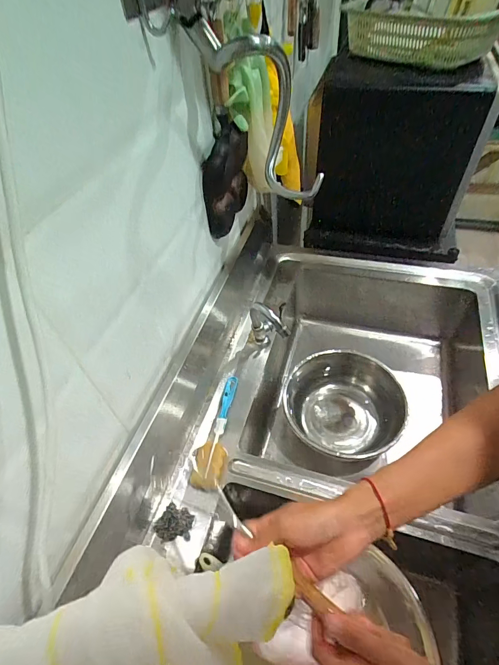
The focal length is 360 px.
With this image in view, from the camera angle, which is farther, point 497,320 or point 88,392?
point 497,320

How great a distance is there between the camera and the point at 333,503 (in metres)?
0.346

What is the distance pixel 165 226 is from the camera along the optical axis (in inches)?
22.24

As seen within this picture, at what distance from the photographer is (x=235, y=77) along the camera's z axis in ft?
1.878

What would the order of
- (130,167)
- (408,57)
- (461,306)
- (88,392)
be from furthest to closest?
(461,306), (408,57), (130,167), (88,392)

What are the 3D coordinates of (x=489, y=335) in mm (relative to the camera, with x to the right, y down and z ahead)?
(492, 5, 740)

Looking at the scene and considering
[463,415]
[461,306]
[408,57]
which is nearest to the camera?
[463,415]

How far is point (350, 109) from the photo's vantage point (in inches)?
30.57

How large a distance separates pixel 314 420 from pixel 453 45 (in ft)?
2.621

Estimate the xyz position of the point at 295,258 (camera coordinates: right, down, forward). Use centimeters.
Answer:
(12.5, -19.9, 97.3)

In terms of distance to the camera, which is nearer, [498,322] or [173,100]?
[173,100]

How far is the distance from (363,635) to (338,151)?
34.11 inches

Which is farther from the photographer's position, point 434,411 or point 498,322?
point 434,411

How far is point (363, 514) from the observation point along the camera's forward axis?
340 mm

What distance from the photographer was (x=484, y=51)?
2.311 ft

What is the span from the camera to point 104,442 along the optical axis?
0.481 m

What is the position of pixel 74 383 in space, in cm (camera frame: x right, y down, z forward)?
(-19.4, 5.7, 40.1)

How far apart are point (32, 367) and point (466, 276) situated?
88.3 centimetres

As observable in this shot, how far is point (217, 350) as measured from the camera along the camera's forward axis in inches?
29.27

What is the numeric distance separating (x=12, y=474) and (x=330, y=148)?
0.855 meters

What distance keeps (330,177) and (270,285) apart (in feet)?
0.992

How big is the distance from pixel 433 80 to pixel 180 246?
0.572 metres

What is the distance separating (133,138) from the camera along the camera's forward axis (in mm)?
465
